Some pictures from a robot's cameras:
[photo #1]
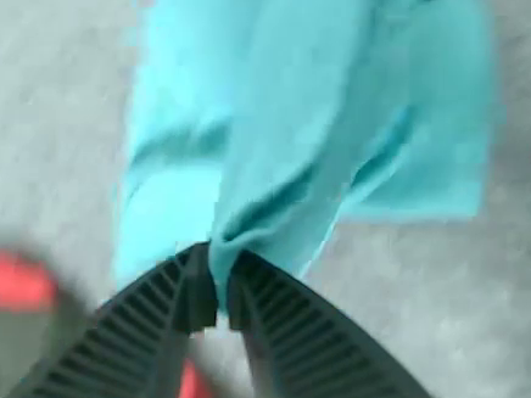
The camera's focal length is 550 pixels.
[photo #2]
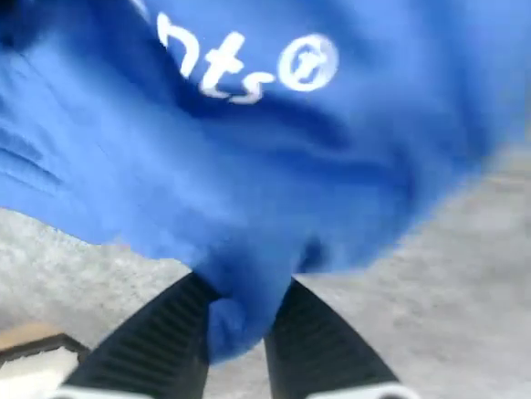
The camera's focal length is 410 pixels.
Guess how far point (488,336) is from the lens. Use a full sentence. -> Along the camera's viewing axis, point (488,336) is 8.2 inches out.
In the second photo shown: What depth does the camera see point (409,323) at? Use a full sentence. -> Looking through the camera, point (409,323) is about 8.1 inches away.
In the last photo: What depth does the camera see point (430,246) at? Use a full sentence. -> Relative to the camera, point (430,246) sits at a depth of 7.1 inches.
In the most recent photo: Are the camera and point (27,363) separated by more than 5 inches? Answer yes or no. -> yes
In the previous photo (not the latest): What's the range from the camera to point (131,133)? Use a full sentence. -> The distance between the lens and point (131,133) is 9.7 inches.
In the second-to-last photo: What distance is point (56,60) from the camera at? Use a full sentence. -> Point (56,60) has a depth from the camera of 10.6 inches.
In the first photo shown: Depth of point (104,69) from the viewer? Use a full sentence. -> The picture puts point (104,69) at a depth of 10.4 inches.
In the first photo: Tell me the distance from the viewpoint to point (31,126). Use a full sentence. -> As far as I can tell, point (31,126) is 11.1 inches from the camera.
